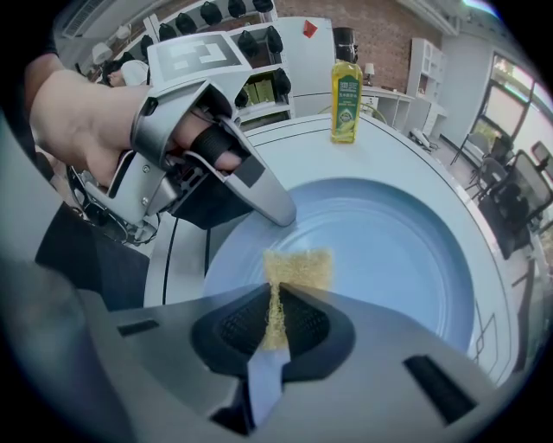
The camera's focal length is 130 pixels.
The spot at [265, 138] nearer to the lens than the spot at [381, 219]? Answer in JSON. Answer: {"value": false}
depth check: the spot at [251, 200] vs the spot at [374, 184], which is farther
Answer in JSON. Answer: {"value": "spot at [374, 184]"}
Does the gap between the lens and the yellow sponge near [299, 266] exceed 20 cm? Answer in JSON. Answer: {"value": false}
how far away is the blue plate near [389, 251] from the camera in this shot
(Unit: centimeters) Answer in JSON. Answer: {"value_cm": 10.7}
